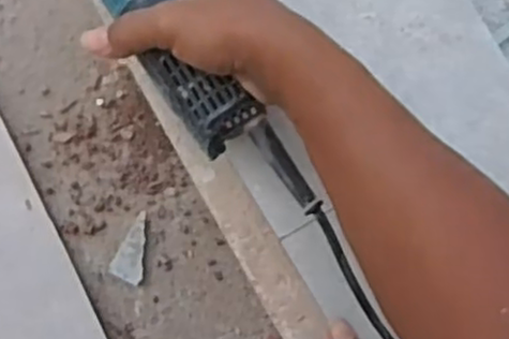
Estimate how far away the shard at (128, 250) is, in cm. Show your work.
Opposite edges: (140, 212), (135, 287)
Real span ≈ 6.4 cm
Span in pixels = √((140 - 135)² + (287 - 212)²) = 75 px
Focal length ≈ 730 px
Depth = focal length × real span / span in pixels = 730 × 6.4 / 75 = 62.3 cm
